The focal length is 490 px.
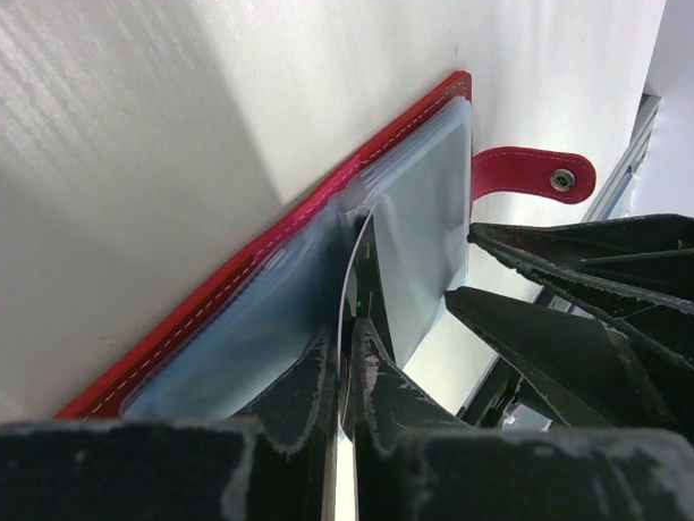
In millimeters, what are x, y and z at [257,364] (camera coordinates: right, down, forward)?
(-22, 26, 121)

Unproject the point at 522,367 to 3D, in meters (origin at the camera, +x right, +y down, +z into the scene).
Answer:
(0.063, 0.038, 0.174)

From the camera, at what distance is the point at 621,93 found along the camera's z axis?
0.35 meters

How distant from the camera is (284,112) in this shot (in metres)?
0.11

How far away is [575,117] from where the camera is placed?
285 millimetres

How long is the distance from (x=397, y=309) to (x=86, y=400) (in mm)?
102

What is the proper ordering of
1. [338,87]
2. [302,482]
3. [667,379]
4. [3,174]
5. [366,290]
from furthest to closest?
[667,379] → [366,290] → [338,87] → [3,174] → [302,482]

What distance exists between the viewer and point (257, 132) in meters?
0.11

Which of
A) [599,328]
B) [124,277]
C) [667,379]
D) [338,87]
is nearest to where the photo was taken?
[124,277]

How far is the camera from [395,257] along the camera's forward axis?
6.09 inches

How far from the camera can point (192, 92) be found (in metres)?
0.09

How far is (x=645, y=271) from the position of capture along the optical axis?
16.1cm

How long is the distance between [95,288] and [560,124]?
0.26 m

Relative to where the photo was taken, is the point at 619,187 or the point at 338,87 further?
the point at 619,187

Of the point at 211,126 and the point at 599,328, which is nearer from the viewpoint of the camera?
the point at 211,126

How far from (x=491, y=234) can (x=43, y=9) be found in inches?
5.73

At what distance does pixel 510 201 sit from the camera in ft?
0.83

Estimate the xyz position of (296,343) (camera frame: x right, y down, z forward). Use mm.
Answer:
(-13, 22, 131)

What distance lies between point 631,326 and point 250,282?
0.366 ft

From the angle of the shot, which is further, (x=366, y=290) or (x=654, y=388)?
(x=654, y=388)

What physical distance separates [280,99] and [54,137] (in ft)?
0.16

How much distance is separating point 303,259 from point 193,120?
0.146 ft

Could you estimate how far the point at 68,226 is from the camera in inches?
3.28
